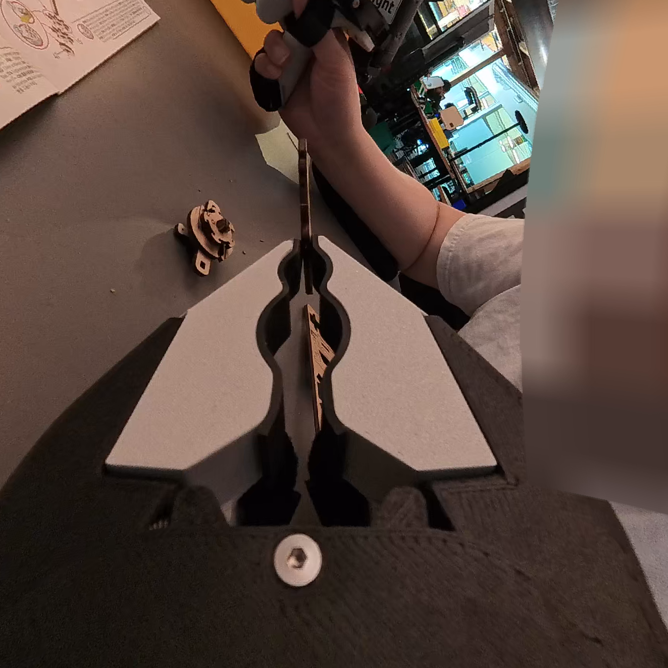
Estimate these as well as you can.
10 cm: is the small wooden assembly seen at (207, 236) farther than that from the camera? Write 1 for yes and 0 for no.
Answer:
1
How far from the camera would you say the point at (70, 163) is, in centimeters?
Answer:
Approximately 15.7 cm.
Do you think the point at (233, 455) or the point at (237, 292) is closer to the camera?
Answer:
The point at (233, 455).
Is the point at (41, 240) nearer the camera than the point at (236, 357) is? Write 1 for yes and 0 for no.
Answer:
0
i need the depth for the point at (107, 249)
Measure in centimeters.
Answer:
Approximately 16.1 cm.
